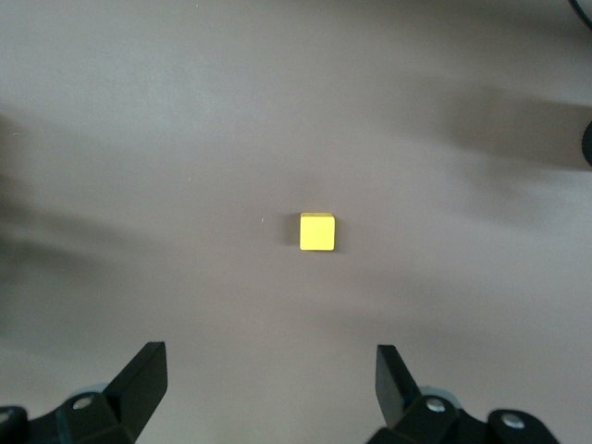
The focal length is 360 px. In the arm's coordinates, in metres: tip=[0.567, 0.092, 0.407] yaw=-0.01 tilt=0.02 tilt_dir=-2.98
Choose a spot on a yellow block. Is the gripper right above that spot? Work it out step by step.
Yellow block: pixel (318, 231)
Going straight down, the gripper lands at: (294, 230)
Offset right in the image ≈ 0.037 m
Offset up in the image ≈ 0.004 m
Image right, in the arm's axes = (cos(yaw), sin(yaw)) = (cos(-0.01), sin(-0.01)) = (1.000, -0.010)
Image up, in the arm's axes = (-sin(yaw), cos(yaw)) = (0.010, 1.000)
Move = offset right * image right + offset up * image up = 0.037 * (1.000, -0.010) + 0.004 * (0.010, 1.000) = (0.037, 0.004) m
New position = tip + move = (0.567, 0.092) + (0.037, 0.004) = (0.604, 0.096) m
Distance to move = sqrt(0.037^2 + 0.004^2) = 0.037 m
Lined up (within 0.02 m)? 0.037 >= 0.02, so no
